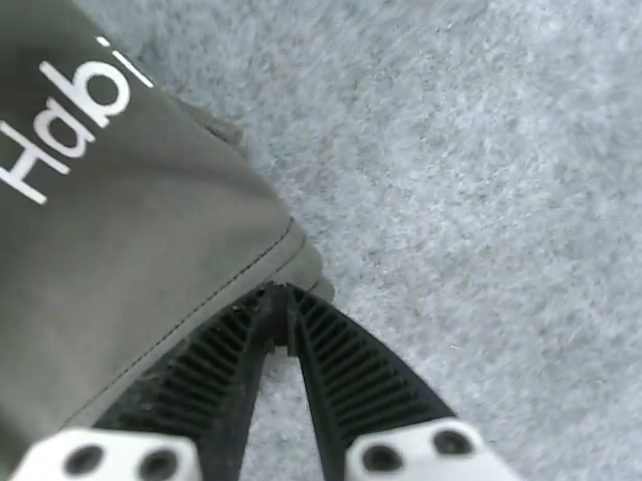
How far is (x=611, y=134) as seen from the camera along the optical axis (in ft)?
0.51

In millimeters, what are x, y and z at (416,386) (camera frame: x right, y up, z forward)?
(20, -31, 92)

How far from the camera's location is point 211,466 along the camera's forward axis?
0.08 metres

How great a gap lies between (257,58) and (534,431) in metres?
0.19

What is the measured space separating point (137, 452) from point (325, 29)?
121mm

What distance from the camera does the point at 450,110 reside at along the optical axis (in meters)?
0.15

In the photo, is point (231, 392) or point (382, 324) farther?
point (382, 324)

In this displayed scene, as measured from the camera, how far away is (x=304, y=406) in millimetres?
188

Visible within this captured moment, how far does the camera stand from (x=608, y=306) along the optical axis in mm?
178

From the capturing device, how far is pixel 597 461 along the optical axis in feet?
0.69

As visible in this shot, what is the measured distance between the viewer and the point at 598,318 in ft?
0.59

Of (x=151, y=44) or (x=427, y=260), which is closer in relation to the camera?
(x=151, y=44)

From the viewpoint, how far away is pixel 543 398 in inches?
7.58

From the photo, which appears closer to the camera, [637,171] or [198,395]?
[198,395]

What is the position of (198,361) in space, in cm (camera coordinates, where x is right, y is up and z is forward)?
(-2.5, -2.7, 9.7)

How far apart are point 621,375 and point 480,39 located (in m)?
0.15

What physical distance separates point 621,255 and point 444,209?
0.07m
